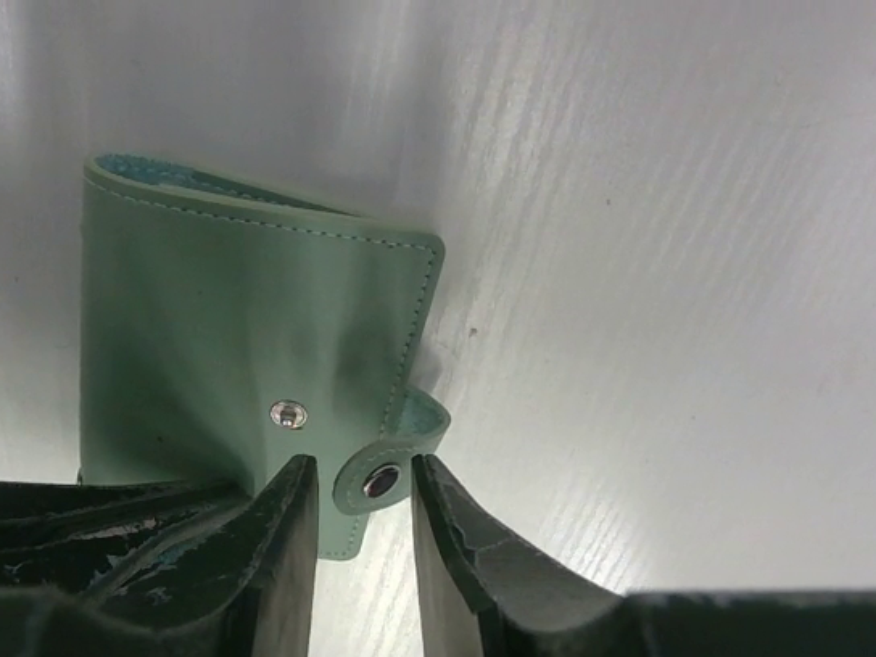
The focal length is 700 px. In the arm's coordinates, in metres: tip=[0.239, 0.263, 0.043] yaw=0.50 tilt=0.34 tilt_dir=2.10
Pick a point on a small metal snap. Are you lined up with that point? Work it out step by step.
Small metal snap: at (385, 475)
Where the gripper would land: (364, 413)
Gap right in the picture: about 0.005 m
Gap up in the picture: about -0.020 m
Picture right, in the arm's axes = (cos(yaw), sin(yaw)) = (cos(0.50), sin(0.50)) = (0.878, 0.479)
Picture up, in the arm's axes = (-sin(yaw), cos(yaw)) = (-0.479, 0.878)
Move = gap right * picture right + gap up * picture up = 0.005 * (0.878, 0.479) + (-0.020) * (-0.479, 0.878) = (0.014, -0.015) m
Goal = tip + move = (0.239, 0.263) + (0.014, -0.015) = (0.253, 0.248) m
Distance to move = sqrt(0.014^2 + (-0.015)^2) = 0.021 m
Lined up (within 0.02 m)? 0.021 >= 0.02, so no
